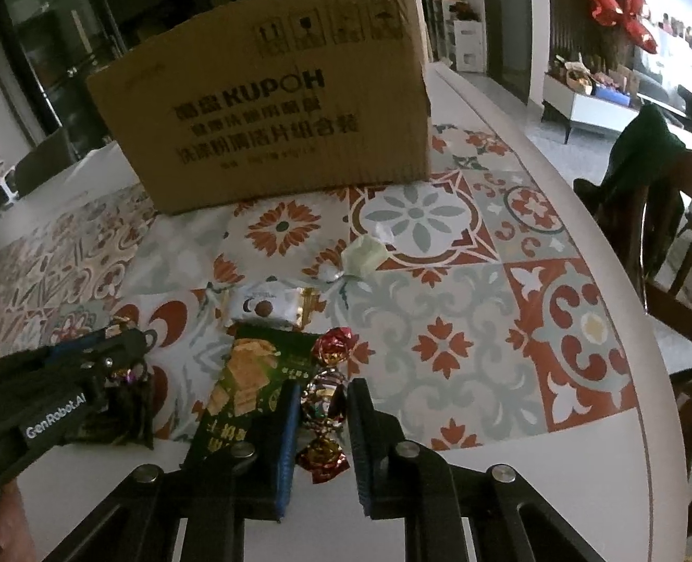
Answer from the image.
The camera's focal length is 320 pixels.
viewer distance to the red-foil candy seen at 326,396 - 11cm
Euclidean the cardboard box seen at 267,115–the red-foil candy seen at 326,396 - 17cm
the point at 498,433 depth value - 12cm
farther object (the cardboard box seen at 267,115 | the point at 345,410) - the cardboard box seen at 267,115
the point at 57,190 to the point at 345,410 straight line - 75cm
